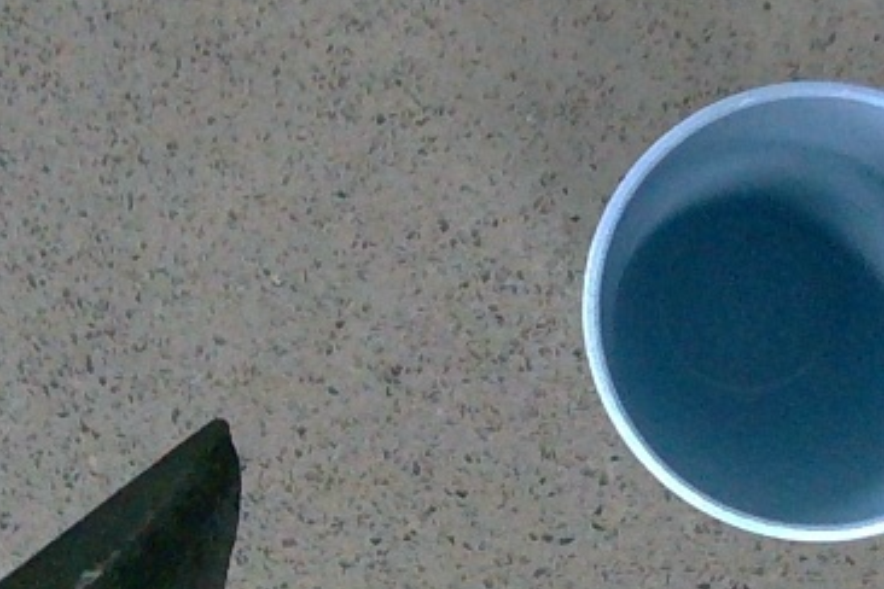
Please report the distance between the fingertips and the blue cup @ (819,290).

The fingertips are 0.174 m from the blue cup @ (819,290).

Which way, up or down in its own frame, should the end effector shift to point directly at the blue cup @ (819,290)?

For pointing at the blue cup @ (819,290), the required vertical shift in the end effector's frame is down.

